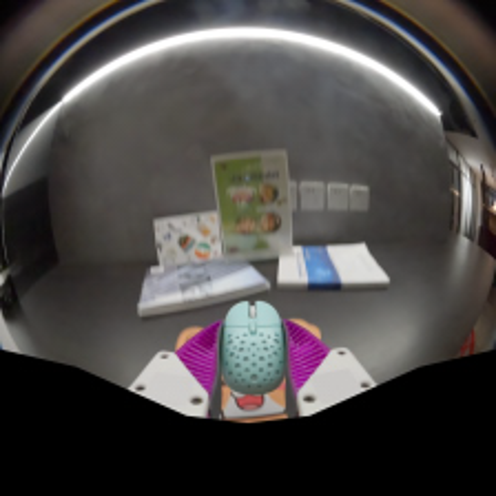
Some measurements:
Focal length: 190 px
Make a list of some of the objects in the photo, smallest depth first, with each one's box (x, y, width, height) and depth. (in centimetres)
white blue paper stack: [277, 244, 113, 46], 48.4 cm
green menu sign: [213, 151, 79, 108], 53.0 cm
white patterned card: [153, 210, 68, 56], 60.2 cm
white wall socket: [299, 182, 27, 28], 61.9 cm
white wall socket: [328, 184, 22, 26], 62.0 cm
white wall socket: [350, 184, 20, 29], 62.2 cm

